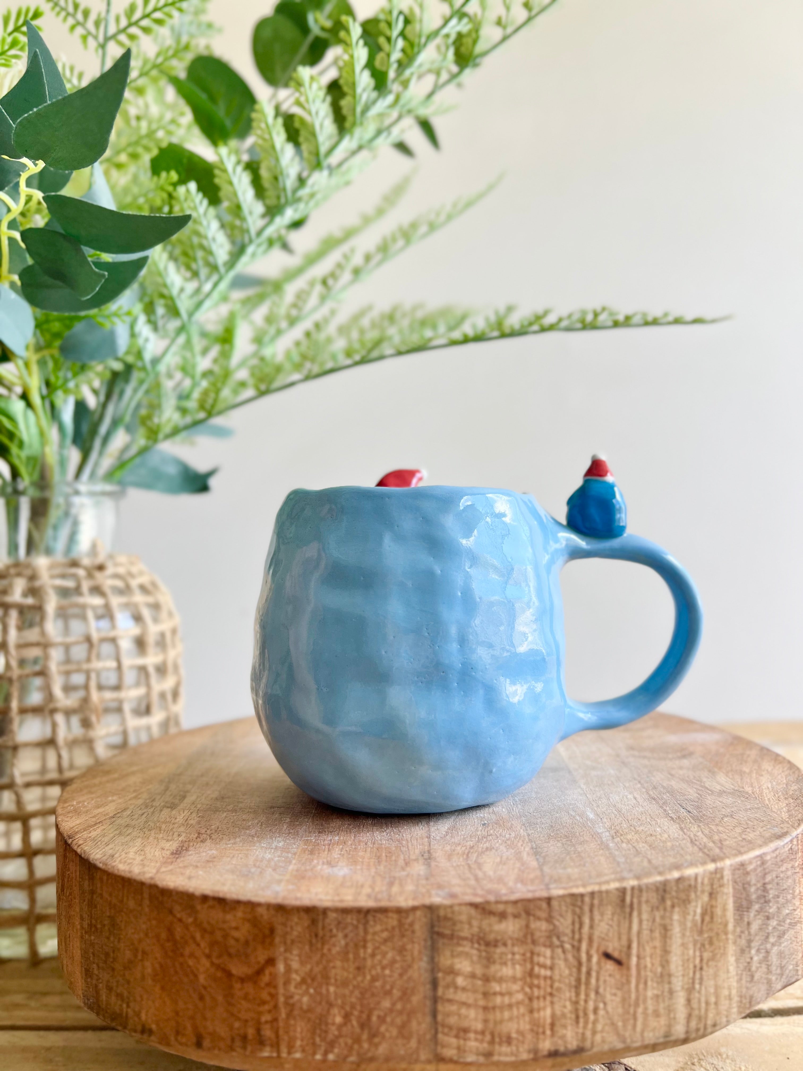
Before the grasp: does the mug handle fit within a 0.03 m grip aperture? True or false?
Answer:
False
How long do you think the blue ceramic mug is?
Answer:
It's 0.124 m long.
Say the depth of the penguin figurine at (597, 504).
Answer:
That's 0.364 m.
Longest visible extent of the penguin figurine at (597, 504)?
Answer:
Around 0.026 m long.
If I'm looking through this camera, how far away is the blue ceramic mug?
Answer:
Close to 0.322 m.
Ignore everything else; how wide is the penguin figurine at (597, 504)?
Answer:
It measures about 0.017 m.
